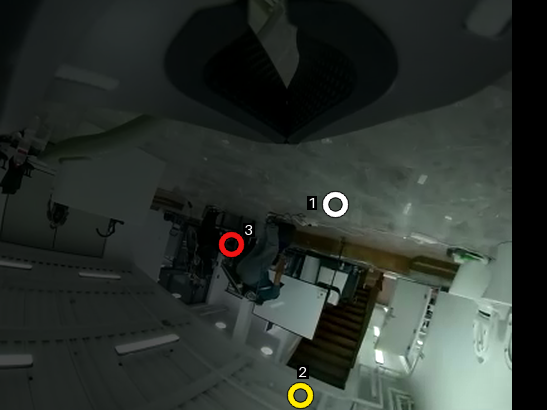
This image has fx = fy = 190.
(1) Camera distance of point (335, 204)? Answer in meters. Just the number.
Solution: 1.26
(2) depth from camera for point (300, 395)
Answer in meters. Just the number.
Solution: 2.19
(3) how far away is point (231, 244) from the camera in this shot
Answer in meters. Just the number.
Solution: 3.99
